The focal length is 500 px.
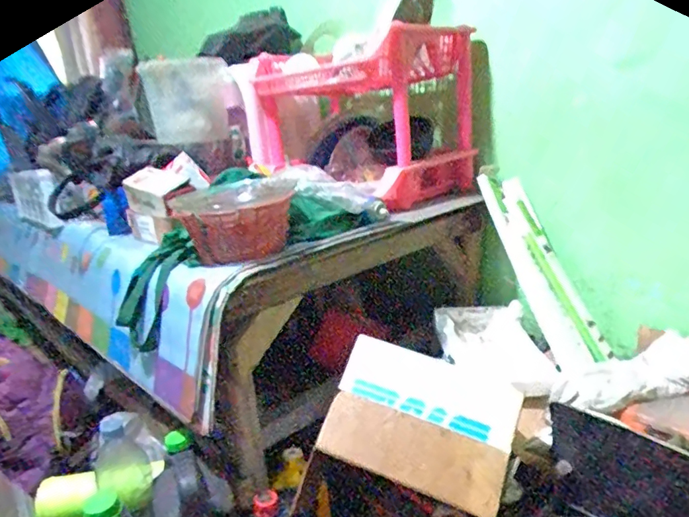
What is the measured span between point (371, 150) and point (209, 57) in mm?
414

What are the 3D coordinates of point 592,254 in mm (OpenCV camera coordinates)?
(519, -8, 1048)

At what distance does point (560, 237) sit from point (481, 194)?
19.3cm

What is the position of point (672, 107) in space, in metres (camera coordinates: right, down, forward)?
(0.584, -0.269, 0.893)

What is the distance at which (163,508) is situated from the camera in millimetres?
771

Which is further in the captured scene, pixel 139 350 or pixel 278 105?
pixel 278 105

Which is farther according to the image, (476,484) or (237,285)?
(237,285)

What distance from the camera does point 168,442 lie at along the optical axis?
0.846 meters

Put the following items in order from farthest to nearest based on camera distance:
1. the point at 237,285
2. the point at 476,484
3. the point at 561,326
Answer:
the point at 561,326 → the point at 237,285 → the point at 476,484

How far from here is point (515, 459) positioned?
73.2 centimetres

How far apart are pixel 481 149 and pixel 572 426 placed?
2.074ft

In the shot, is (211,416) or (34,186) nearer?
(211,416)

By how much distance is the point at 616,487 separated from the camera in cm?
74.8

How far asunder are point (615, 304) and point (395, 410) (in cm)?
59.6

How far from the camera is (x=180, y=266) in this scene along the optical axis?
823mm

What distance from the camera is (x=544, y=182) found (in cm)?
108.2

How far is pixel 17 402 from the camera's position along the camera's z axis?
1.058 meters

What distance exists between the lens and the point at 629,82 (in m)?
0.943

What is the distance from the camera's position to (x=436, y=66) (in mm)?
1090

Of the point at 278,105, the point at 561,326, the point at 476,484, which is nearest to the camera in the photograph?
the point at 476,484

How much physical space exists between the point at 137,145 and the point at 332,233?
1.752ft

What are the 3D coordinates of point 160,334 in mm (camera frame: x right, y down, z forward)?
(-309, 128, 843)

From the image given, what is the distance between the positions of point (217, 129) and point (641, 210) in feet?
2.934
